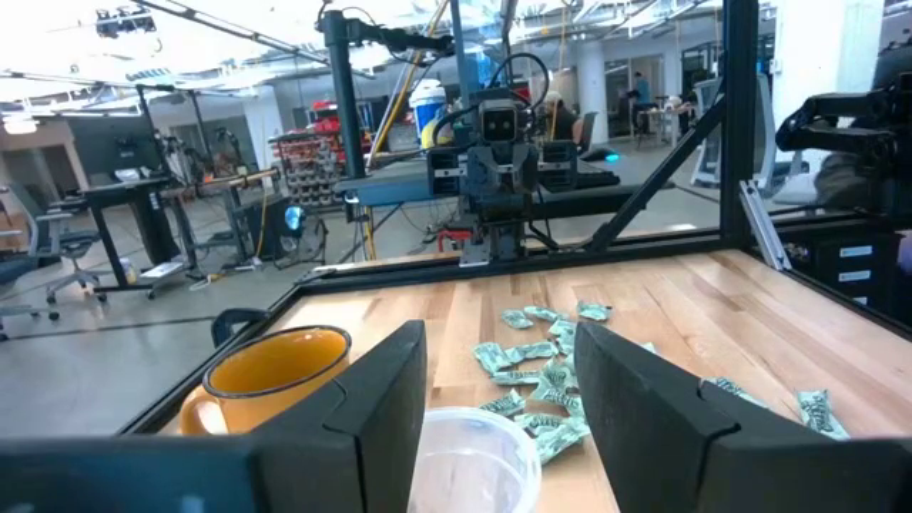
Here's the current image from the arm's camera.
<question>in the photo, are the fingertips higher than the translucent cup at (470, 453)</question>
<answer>Yes.</answer>
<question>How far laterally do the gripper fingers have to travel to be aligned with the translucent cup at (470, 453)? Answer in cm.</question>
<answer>Maybe 0.4cm to the left.</answer>
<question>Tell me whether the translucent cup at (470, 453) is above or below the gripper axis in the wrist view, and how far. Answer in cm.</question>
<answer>Should be 14.2cm down.</answer>
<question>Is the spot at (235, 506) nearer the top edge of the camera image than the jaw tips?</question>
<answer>No.</answer>
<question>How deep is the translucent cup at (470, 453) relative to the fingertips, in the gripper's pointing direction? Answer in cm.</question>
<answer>Around 11.7cm to go.</answer>
